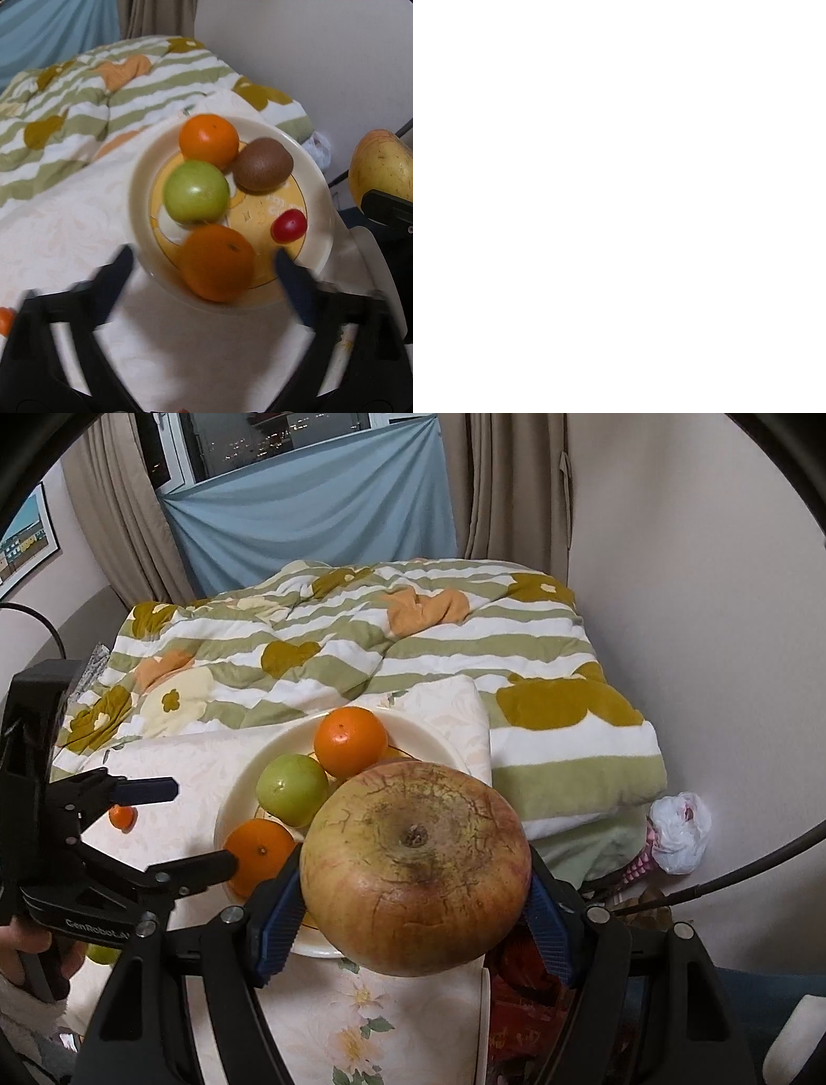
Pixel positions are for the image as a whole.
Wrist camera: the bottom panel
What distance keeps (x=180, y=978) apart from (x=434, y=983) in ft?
0.52

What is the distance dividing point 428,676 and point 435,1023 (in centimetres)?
58.5

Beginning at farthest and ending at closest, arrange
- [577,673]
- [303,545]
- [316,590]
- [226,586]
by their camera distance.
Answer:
[226,586]
[303,545]
[316,590]
[577,673]

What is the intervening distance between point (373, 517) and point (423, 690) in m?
1.25

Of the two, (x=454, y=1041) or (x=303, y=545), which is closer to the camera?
(x=454, y=1041)

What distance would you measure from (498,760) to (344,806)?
0.36 meters

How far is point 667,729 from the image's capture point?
1.858 ft

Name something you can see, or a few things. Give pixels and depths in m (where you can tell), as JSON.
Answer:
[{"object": "green apple", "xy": [292, 787], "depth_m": 0.213}, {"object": "small orange fruit", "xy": [121, 816]}, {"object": "plate", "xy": [428, 737], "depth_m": 0.252}, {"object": "large yellowish apple", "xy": [414, 875], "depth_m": 0.072}, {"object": "striped quilt", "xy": [359, 642], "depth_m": 0.668}]

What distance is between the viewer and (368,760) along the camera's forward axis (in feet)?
0.79

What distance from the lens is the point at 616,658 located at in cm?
78.6

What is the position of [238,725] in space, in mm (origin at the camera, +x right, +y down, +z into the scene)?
(-361, -53, 603)

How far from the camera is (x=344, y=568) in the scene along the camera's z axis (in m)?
1.06

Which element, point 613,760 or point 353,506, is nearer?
point 613,760

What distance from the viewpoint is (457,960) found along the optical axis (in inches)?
2.81

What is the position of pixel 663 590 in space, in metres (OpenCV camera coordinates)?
(0.555, -0.362, 0.491)

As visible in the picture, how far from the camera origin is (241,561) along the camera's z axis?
48.41 inches

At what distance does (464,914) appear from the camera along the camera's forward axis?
2.73 inches

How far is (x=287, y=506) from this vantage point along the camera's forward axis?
41.29 inches
